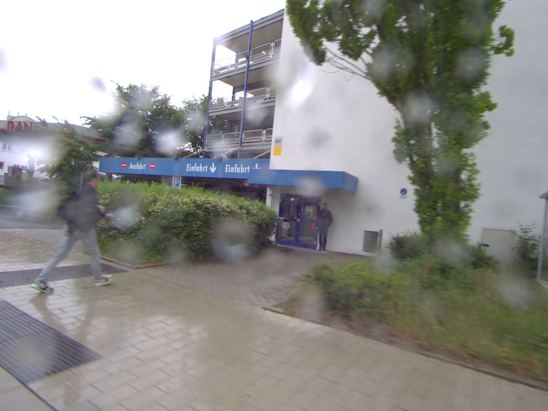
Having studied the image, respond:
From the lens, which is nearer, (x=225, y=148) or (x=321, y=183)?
(x=321, y=183)

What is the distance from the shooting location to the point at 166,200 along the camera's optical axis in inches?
313

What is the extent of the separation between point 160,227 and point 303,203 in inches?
403

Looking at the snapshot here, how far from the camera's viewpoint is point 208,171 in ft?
61.3

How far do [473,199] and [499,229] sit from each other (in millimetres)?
5448

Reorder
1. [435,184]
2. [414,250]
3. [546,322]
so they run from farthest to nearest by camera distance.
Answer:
[414,250] → [435,184] → [546,322]

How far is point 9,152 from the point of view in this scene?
2097 inches

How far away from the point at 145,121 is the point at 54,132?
6187 millimetres

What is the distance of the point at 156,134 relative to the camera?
28.1 meters

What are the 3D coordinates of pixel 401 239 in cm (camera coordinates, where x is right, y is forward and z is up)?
(432, 1133, -112)

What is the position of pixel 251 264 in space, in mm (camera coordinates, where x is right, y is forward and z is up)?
(-559, 8325, -1399)

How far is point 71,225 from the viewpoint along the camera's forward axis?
4482 mm

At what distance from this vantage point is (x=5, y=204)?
62.6 feet

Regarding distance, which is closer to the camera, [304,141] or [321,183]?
[321,183]

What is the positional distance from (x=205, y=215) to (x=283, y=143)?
764cm

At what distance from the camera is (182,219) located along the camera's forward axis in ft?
25.0

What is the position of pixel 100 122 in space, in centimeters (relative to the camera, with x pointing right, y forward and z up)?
(-1271, 2532, 586)

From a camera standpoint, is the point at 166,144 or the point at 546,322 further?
the point at 166,144

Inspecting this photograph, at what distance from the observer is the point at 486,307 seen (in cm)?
471

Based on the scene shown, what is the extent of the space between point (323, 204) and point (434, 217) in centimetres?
703

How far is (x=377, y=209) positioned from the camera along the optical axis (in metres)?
12.6

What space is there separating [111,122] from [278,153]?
1655cm

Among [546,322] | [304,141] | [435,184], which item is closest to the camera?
[546,322]
